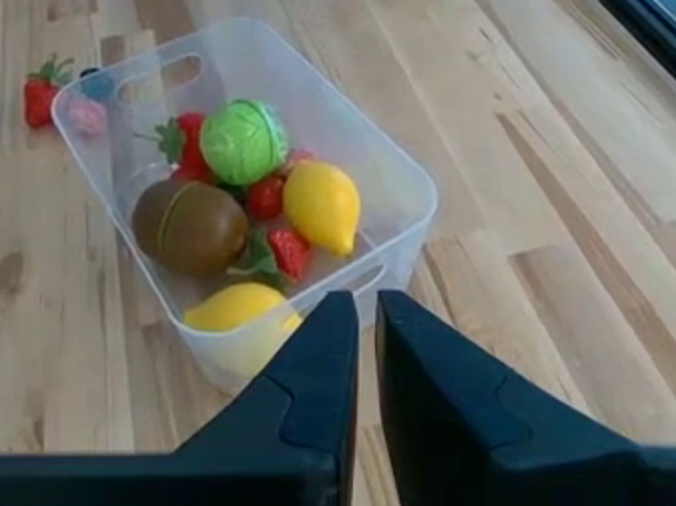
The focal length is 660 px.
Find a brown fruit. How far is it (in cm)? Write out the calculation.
Position in the image: (187, 217)
Opposite edges: (133, 213), (245, 241)
Span in pixels = √((245 - 133)² + (241 - 213)²) = 115 px
Physical span ≈ 6.6 cm
Depth = focal length · physical span / span in pixels = 660 · 6.6 / 115 = 37.9 cm
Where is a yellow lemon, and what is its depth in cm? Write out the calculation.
Position in the image: (321, 193)
Opposite edges: (282, 192), (359, 217)
Span in pixels = √((359 - 282)² + (217 - 192)²) = 81 px
Physical span ≈ 4.2 cm
Depth = focal length · physical span / span in pixels = 660 · 4.2 / 81 = 34.2 cm
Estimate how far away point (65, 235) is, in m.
0.410
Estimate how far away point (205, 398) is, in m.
0.339
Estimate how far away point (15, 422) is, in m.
0.334
